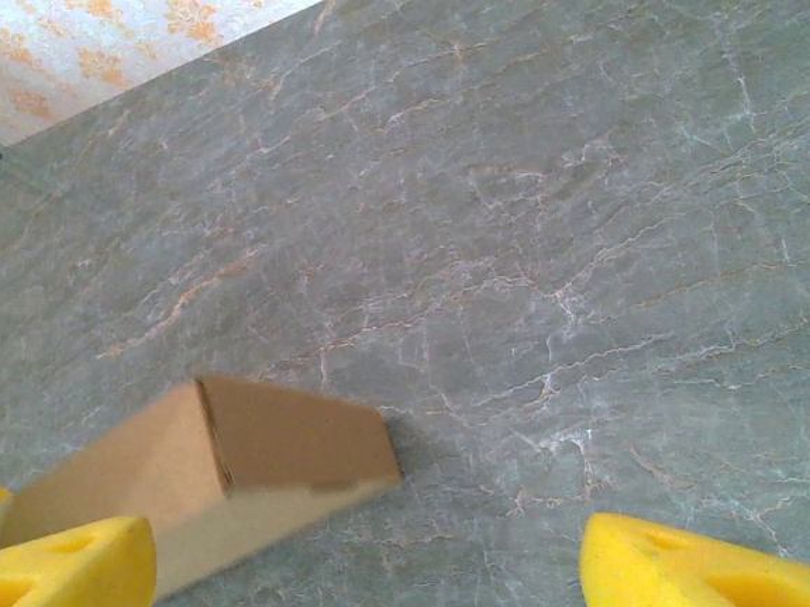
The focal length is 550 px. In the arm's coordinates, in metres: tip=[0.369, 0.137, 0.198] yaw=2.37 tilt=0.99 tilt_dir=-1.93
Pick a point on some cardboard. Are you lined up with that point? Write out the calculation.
Cardboard: pixel (233, 464)
Spot straight below the gripper: (589, 562)
Offset right in the image ≈ -0.075 m
Offset up in the image ≈ 0.026 m
Image right, in the arm's axes = (cos(yaw), sin(yaw)) = (cos(2.37), sin(2.37)) = (-0.717, 0.697)
Image up, in the arm's axes = (-sin(yaw), cos(yaw)) = (-0.697, -0.717)
Move = offset right × image right + offset up × image up = -0.075 × (-0.717, 0.697) + 0.026 × (-0.697, -0.717) = (0.036, -0.071) m
New position = tip + move = (0.369, 0.137) + (0.036, -0.071) = (0.405, 0.066) m
Length of the move = √(0.036² + (-0.071)²) = 0.080 m
Lined up (within 0.02 m)? 0.080 ≥ 0.02, so no
